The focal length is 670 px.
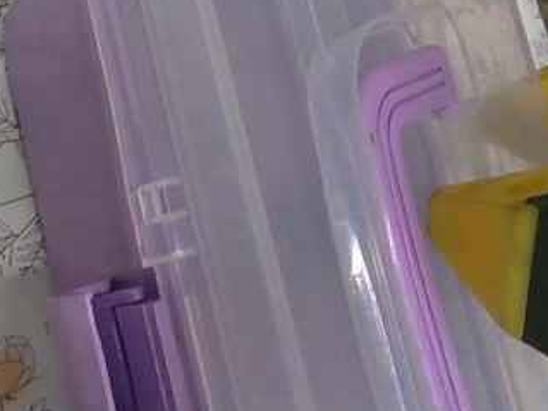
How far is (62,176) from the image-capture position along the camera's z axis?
0.693ft

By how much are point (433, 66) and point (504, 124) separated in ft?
0.138

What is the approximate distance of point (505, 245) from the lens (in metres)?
0.159

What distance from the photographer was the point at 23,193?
0.745ft

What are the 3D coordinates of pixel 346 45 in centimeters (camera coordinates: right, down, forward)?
(1.8, -4.0, 16.4)

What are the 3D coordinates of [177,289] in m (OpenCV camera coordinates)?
(-0.025, 0.021, 0.173)

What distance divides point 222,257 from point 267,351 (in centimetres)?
2.5

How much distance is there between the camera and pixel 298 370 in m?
0.161

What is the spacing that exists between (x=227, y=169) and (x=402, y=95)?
0.179 feet

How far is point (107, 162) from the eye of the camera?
189 millimetres

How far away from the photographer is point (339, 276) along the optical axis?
160mm

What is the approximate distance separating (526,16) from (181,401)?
53.5 centimetres

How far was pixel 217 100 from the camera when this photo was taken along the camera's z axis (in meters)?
0.159

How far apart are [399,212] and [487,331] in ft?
0.160

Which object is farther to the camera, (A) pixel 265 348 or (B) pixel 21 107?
(B) pixel 21 107

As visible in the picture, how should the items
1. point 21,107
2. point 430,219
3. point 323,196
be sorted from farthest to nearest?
point 21,107, point 430,219, point 323,196

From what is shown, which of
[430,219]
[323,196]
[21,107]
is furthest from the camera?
[21,107]

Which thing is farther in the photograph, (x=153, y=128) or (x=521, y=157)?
(x=521, y=157)

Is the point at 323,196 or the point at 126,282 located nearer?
the point at 323,196

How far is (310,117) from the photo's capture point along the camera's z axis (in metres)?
0.156

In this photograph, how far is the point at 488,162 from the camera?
0.694 feet

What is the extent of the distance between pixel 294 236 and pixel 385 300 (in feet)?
0.084

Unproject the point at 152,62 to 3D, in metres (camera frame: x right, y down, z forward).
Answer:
(-0.032, -0.037, 0.170)
